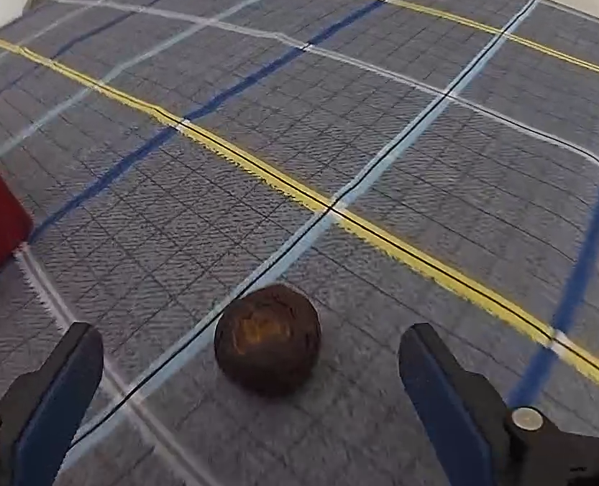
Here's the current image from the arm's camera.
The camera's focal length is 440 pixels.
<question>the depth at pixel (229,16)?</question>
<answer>12.9 inches from the camera.</answer>
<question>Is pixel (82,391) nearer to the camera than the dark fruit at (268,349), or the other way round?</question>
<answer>The nearer one is pixel (82,391).</answer>
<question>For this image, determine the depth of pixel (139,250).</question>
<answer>Around 7.1 inches.</answer>
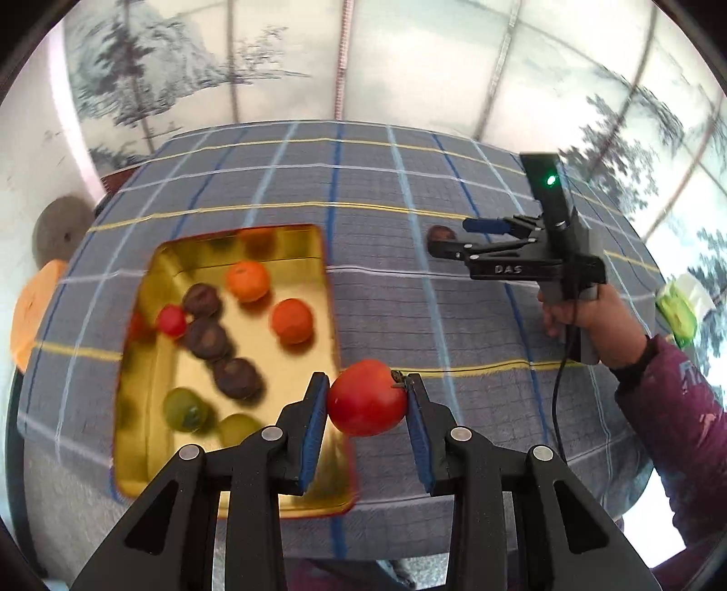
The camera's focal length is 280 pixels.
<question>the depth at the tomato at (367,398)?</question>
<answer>3.9 inches from the camera.</answer>
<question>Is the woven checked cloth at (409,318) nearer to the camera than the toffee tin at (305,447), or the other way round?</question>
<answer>The nearer one is the toffee tin.</answer>
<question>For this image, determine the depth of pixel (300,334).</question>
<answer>Around 8.7 inches.</answer>
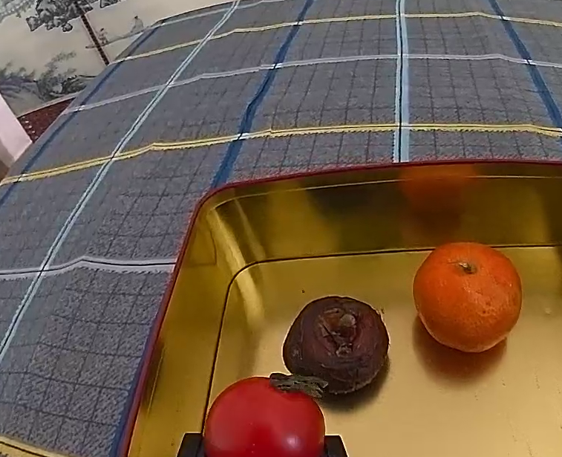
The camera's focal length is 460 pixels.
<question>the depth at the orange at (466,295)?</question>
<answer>5.6 inches from the camera.</answer>
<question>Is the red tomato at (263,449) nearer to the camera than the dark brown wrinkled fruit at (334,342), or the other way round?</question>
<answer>The nearer one is the red tomato.</answer>
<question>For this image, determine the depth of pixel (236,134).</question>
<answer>Around 12.0 inches.</answer>
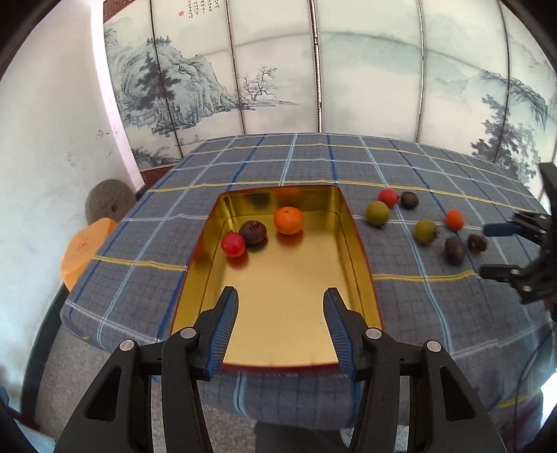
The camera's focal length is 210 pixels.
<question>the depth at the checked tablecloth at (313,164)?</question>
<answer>18.2 inches from the camera.</answer>
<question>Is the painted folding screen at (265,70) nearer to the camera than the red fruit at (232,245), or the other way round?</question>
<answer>The nearer one is the red fruit.</answer>
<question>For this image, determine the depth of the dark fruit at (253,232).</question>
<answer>Around 11.0 inches.</answer>
